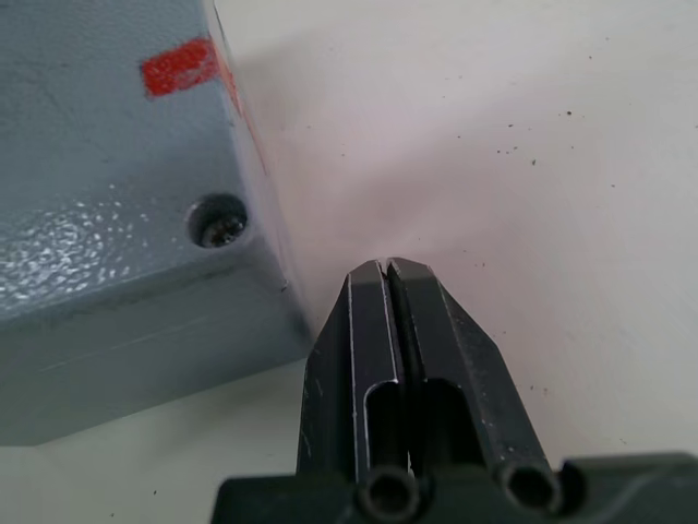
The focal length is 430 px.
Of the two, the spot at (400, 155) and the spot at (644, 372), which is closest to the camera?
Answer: The spot at (644, 372).
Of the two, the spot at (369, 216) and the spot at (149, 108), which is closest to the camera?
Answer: The spot at (149, 108).
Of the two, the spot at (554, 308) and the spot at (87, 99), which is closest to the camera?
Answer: The spot at (87, 99).
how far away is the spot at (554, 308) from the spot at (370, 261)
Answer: Around 4.2 cm.
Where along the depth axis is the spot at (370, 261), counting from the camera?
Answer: Around 10.1 cm.
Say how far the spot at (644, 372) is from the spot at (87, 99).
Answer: Around 11.4 cm.
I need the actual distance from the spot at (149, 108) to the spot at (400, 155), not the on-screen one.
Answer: Around 7.0 cm.
